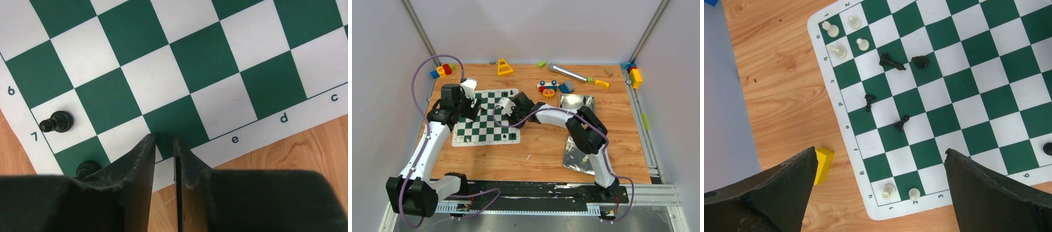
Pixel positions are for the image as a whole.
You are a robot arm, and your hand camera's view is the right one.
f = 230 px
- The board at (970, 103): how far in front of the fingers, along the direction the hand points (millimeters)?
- 128 millimeters
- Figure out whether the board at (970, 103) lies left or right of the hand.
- Right
